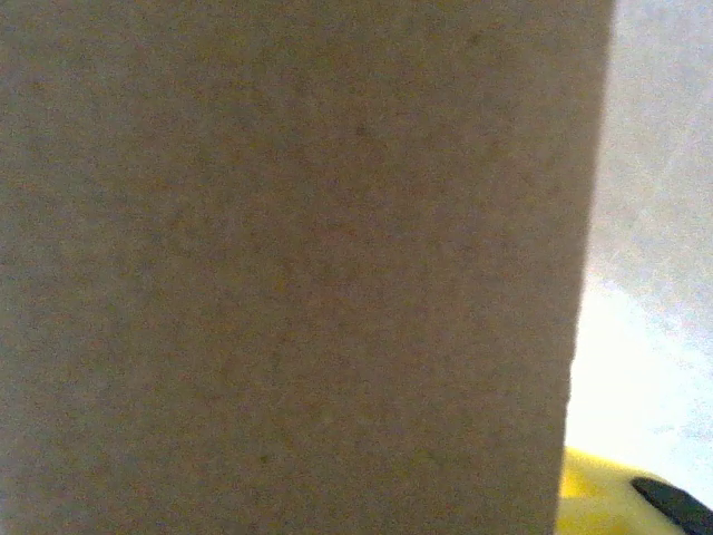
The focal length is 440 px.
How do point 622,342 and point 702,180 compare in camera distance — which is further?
point 622,342

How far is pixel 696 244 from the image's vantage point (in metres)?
0.091

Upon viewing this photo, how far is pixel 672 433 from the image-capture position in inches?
4.76

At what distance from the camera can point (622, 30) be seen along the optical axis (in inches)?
3.39

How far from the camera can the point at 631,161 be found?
9.7cm

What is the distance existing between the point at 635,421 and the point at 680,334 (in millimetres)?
42

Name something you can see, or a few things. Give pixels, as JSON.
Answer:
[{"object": "cardboard", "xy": [290, 268]}]

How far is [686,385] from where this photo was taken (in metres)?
0.109

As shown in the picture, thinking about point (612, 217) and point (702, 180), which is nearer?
point (702, 180)

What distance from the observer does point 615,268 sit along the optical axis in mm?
114

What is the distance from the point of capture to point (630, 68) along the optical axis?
8.8 cm

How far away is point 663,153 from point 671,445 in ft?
0.281

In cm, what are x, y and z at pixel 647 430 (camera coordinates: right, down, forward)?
(8.9, 4.8, 13.0)

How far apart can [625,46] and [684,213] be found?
0.036 meters

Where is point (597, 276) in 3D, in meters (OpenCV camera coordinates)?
(0.069, 0.002, 0.121)

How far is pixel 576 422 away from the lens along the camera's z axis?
0.538ft
